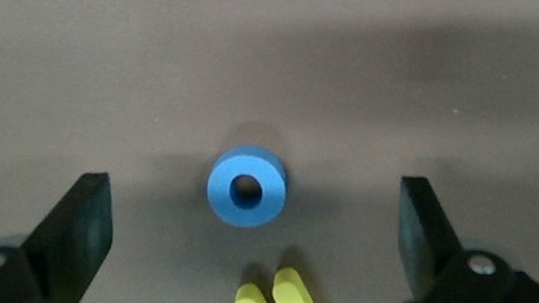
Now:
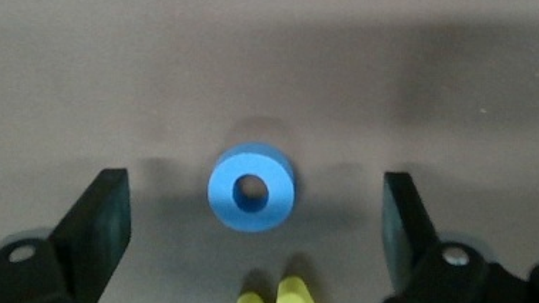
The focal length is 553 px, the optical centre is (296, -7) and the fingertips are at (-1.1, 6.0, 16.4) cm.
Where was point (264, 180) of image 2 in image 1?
[258, 179]
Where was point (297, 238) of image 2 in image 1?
[291, 232]
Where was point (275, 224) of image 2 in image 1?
[269, 219]
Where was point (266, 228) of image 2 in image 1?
[261, 223]
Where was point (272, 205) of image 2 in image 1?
[265, 202]
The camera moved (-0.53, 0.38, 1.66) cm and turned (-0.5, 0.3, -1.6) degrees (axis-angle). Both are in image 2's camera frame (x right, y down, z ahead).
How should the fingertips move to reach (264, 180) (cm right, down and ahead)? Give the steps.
Match in image 1: (258, 179)
Lens distortion: small
Corrected for the turn = (258, 179) rotated by (0.5, -0.3, 1.6) degrees = (250, 173)
Disparity in x = 250 - 264 = -14 px
Pixels from centre = 250 - 296 = -46 px
Depth = (focal length * move right - pixels from centre * move ahead) / disparity = (553 * (-0.53) - (-46) * 1.66) / (-14) = (-293.09 - (-76.36)) / (-14) = -216.73 / (-14) = 15.5 cm
Right of the camera = (x - centre x) * depth / focal length = (264 - 296) * 15.5 / 553 = -0.9 cm
Down from the camera = (y - centre y) * depth / focal length = (180 - (-7)) * 15.5 / 553 = 5.2 cm
From the fingertips = (right, down, depth) - fingertips = (-0.9, 5.2, 15.5) - (-1.1, 6.0, 16.4) = (0.2, -0.8, -0.9) cm
Between the fingers? yes
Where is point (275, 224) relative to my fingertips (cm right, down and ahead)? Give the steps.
Match in image 1: (269, 219)
Lens distortion: small
Corrected for the turn = (269, 219) rotated by (0.5, -0.3, 1.6) degrees = (260, 213)
Disparity in x = 260 - 275 = -15 px
Pixels from centre = 260 - 296 = -36 px
Depth = (focal length * move right - pixels from centre * move ahead) / disparity = (553 * (-0.53) - (-36) * 1.66) / (-15) = (-293.09 - (-59.76)) / (-15) = -233.33 / (-15) = 15.6 cm
Right of the camera = (x - centre x) * depth / focal length = (275 - 296) * 15.6 / 553 = -0.6 cm
Down from the camera = (y - centre y) * depth / focal length = (224 - (-7)) * 15.6 / 553 = 6.5 cm
From the fingertips = (right, down, depth) - fingertips = (-0.6, 6.5, 15.6) - (-1.1, 6.0, 16.4) = (0.5, 0.5, -0.8) cm
Between the fingers? yes
